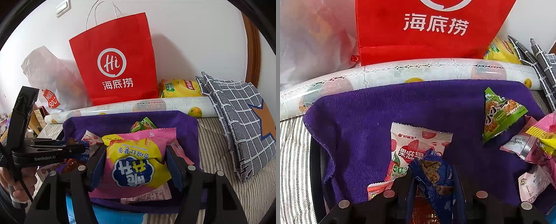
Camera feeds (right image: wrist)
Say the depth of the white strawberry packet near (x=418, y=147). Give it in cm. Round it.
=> 15 centimetres
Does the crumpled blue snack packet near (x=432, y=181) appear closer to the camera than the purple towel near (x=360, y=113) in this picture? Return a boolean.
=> true
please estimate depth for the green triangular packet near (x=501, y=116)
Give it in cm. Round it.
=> 17 centimetres
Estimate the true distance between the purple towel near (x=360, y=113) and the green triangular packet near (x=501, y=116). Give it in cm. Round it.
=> 17 centimetres
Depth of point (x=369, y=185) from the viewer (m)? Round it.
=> 0.13 metres
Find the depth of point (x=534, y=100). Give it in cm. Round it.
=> 22 centimetres
